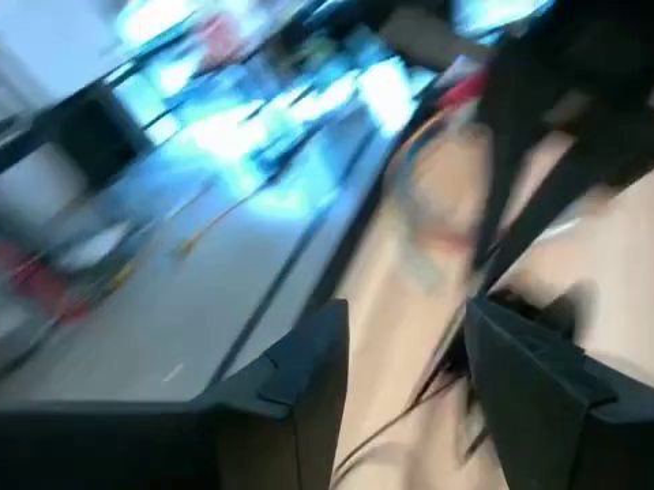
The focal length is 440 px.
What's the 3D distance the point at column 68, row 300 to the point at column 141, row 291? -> 69 centimeters.
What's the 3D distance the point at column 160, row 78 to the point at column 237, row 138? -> 80 centimeters.
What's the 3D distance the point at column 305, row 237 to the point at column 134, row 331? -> 103 centimeters.
